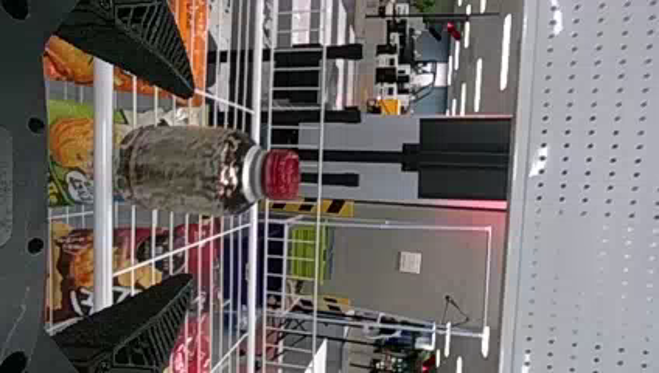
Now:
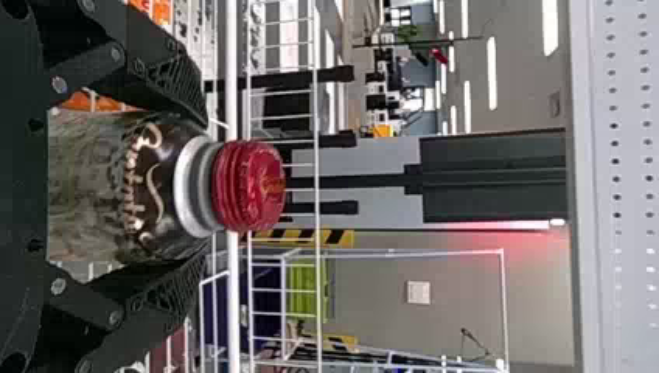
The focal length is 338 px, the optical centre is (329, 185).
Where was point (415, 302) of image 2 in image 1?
[406, 271]
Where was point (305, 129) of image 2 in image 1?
[313, 102]
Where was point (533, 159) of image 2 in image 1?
hidden
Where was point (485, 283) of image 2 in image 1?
[472, 257]
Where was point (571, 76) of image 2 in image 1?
[518, 93]
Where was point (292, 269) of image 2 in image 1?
[294, 234]
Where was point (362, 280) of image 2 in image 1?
[359, 248]
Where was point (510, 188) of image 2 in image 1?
[499, 171]
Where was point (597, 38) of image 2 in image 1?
[540, 65]
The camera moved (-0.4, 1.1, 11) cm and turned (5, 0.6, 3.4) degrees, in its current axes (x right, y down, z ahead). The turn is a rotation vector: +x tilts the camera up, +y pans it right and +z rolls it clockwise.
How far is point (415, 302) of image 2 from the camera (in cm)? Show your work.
In image 1: (406, 271)
Lens distortion: small
Without the rotation = (406, 271) rotated by (-5, -0.6, -3.4) degrees = (410, 298)
Shift in x = 410 − 415 = -5 px, too small to triangulate
Depth by eye ≈ 188.3 cm
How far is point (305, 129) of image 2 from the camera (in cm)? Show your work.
In image 1: (313, 102)
Lens distortion: small
Without the rotation = (313, 102) rotated by (-5, -0.6, -3.4) degrees = (306, 134)
Shift in y = 134 − 129 = 5 px, too small to triangulate
Depth by eye ≈ 226.9 cm
